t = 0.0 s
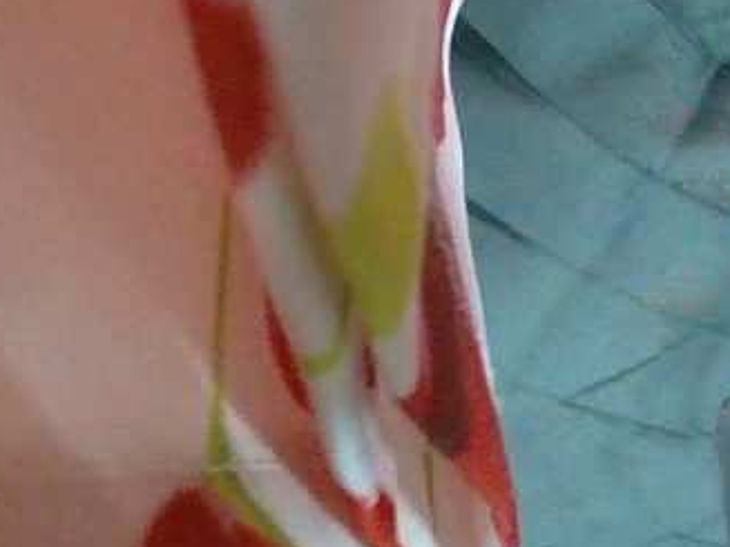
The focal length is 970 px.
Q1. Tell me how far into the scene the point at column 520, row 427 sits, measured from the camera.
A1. 368 millimeters.

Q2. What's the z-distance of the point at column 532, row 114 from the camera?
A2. 321 millimeters.

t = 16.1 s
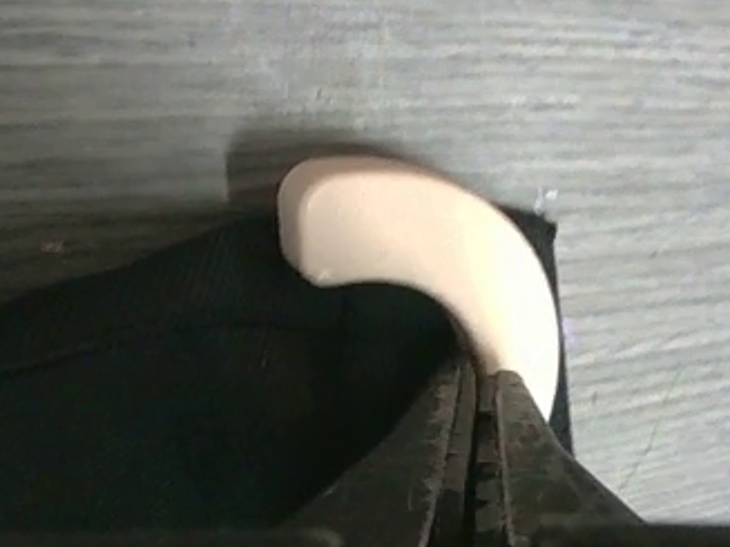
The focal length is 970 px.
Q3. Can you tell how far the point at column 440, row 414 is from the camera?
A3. 118 millimeters.

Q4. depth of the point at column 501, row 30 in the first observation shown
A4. 315 millimeters.

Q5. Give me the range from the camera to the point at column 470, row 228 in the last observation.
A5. 140 millimeters.

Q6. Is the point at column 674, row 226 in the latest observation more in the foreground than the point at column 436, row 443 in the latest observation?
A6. Nope.

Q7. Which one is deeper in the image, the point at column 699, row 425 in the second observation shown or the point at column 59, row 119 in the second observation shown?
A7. The point at column 699, row 425 in the second observation shown.

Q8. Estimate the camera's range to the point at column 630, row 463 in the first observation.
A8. 371 millimeters.

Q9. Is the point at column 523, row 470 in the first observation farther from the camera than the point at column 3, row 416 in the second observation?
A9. Yep.

